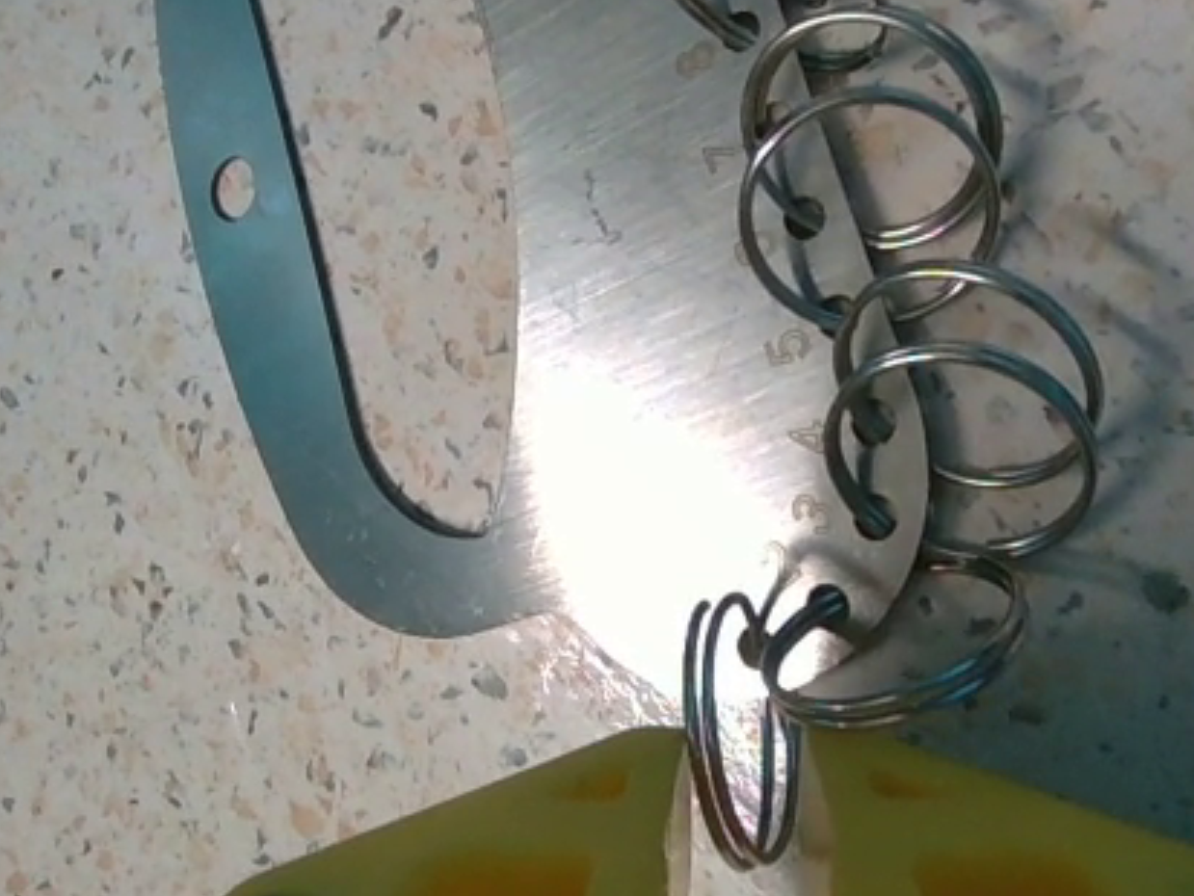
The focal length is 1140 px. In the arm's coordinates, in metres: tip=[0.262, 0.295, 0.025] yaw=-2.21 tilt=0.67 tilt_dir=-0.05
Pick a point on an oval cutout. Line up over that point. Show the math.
Oval cutout: pixel (391, 151)
Going straight down, the gripper lands at: (798, 749)
Offset right in the image: about -0.050 m
Offset up in the image: about 0.062 m
Image right, in the arm's axes = (cos(yaw), sin(yaw)) = (cos(-2.21), sin(-2.21)) = (-0.597, -0.803)
Image up, in the arm's axes = (-sin(yaw), cos(yaw)) = (0.803, -0.597)
Move = offset right * image right + offset up * image up = -0.050 * (-0.597, -0.803) + 0.062 * (0.803, -0.597) = (0.080, 0.003) m
New position = tip + move = (0.262, 0.295) + (0.080, 0.003) = (0.342, 0.298) m
Distance to move = sqrt(0.080^2 + 0.003^2) = 0.080 m
Lined up already (within 0.02 m)? 0.080 >= 0.02, so no
